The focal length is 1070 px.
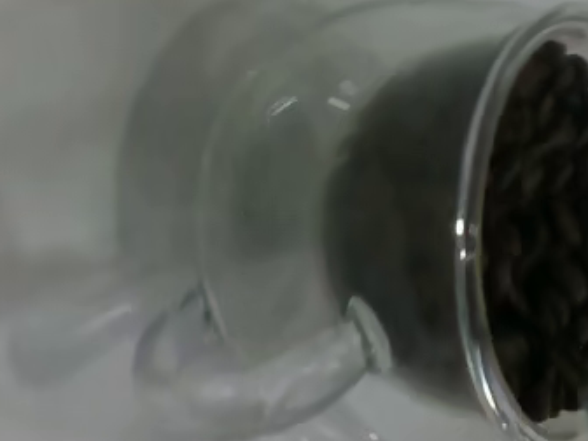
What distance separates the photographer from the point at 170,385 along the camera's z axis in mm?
239

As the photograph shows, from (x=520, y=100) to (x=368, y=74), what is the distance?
0.254ft

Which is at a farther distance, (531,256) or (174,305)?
(174,305)

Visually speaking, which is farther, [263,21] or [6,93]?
[263,21]

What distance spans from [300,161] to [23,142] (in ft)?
0.220

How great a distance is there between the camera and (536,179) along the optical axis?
0.662ft

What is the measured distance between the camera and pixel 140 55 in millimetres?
228

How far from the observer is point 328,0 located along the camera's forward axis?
0.269m

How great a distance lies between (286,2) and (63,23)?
0.064 metres

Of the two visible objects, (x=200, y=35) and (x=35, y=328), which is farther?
(x=200, y=35)

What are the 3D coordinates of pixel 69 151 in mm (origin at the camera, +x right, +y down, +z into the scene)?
(-45, -14, 217)

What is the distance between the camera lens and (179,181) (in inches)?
9.31

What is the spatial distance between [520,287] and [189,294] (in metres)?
0.076

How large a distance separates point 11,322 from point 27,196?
0.081ft

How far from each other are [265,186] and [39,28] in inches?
2.50

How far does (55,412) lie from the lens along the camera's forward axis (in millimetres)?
219

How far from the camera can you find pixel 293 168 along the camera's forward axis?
248 mm

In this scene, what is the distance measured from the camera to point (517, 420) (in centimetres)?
19.8

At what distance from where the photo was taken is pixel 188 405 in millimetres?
243

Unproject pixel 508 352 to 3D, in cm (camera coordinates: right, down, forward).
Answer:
(4.0, 2.5, 20.0)

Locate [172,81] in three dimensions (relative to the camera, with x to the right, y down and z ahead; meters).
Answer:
(-0.027, -0.031, 0.234)
